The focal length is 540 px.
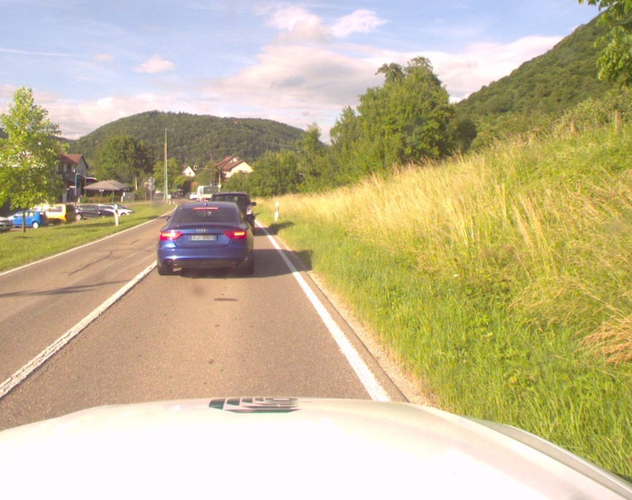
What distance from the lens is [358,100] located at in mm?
40668

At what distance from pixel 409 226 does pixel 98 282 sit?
621cm

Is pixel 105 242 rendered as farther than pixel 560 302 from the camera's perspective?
Yes

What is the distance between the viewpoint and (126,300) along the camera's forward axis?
25.0ft

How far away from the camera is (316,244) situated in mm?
13796

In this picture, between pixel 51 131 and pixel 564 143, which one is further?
pixel 51 131

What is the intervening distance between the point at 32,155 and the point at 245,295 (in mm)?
24312

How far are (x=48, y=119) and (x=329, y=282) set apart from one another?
2458 cm

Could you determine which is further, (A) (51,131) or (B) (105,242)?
(A) (51,131)

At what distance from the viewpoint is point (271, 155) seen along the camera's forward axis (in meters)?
67.1

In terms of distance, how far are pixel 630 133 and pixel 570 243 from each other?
6.92 m

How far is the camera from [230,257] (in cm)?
938

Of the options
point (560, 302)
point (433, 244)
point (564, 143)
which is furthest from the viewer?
point (564, 143)

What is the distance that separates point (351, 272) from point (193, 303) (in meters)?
2.95

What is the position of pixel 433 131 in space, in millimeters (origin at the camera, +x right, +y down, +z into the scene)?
(7392, -7695, 35927)

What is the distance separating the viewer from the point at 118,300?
25.4 feet

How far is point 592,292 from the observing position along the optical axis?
240 inches

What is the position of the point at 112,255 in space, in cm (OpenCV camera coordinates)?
(-519, 14, 1324)

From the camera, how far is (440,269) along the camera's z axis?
9.57 meters

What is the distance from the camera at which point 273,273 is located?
10372mm

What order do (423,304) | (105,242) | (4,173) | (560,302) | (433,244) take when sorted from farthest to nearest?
(4,173) > (105,242) > (433,244) > (423,304) > (560,302)

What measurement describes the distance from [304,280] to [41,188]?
2461 cm

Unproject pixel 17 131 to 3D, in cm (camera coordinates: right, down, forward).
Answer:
(-1602, -617, 2666)
